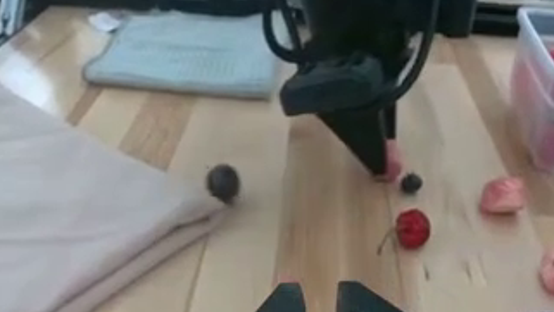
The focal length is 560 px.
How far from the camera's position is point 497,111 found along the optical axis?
0.533 meters

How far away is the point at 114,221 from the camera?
13.65 inches

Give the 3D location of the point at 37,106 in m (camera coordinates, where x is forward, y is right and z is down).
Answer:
(0.490, -0.210, -0.043)

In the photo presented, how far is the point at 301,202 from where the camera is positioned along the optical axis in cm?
39.2

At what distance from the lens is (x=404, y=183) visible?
0.404 m

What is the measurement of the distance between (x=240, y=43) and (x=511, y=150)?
29.3 cm

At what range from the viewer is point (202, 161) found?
429 mm

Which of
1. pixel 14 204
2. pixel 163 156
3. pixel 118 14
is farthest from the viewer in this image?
pixel 118 14

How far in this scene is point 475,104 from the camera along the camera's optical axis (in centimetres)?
54.1

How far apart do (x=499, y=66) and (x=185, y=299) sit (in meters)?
0.467

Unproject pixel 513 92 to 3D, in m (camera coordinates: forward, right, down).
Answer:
(0.533, 0.220, -0.059)

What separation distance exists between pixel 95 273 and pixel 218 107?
0.763 ft

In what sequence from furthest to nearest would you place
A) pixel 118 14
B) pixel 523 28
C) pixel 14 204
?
pixel 118 14 → pixel 523 28 → pixel 14 204

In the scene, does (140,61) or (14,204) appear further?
(140,61)

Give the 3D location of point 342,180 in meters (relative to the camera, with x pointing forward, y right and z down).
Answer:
(0.418, 0.049, 0.019)

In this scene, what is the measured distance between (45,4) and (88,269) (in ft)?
1.679

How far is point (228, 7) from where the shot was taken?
0.703 metres

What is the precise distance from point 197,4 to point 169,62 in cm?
17.6

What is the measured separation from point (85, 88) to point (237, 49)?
162 mm

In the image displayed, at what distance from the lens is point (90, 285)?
30.1 centimetres

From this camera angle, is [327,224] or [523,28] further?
[523,28]

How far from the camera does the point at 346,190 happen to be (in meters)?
0.407

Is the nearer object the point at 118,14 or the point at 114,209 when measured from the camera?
the point at 114,209
